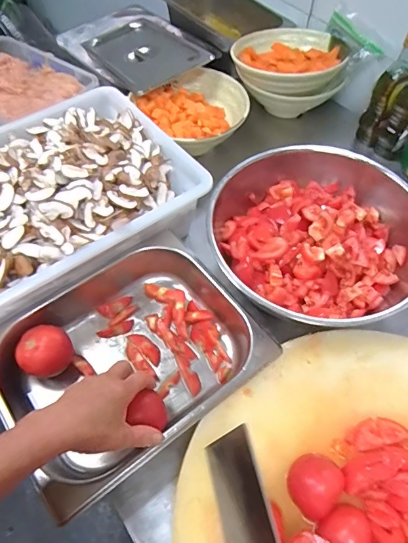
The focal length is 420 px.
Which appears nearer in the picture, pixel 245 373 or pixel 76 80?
pixel 245 373

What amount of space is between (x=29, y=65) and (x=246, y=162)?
0.593m

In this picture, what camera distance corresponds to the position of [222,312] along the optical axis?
0.657 m

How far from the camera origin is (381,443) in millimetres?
472

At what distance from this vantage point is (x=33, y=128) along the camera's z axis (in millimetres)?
713

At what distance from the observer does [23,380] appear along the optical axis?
0.577 m

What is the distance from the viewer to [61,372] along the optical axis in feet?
1.909

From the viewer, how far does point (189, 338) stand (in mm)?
620

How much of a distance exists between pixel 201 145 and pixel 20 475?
23.14 inches

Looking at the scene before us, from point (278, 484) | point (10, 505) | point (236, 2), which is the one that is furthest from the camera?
point (10, 505)

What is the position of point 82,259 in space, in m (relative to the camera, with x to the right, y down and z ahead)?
(-0.163, -0.016, 0.564)

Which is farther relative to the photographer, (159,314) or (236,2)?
(236,2)

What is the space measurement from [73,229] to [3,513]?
100.7 cm

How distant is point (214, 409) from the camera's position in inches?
19.89

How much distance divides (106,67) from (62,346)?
650mm

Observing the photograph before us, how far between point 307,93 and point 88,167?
462mm

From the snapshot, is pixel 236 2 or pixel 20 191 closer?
pixel 20 191

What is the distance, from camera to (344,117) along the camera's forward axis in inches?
35.47

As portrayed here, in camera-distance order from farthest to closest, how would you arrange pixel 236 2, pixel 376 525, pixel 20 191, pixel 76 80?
pixel 236 2 > pixel 76 80 > pixel 20 191 > pixel 376 525

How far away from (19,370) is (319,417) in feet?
1.304

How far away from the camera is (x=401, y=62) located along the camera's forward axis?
0.738m

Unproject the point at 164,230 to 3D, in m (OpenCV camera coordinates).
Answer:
(-0.061, -0.064, 0.659)

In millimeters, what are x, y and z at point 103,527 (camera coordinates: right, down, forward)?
(-269, 688, 1136)
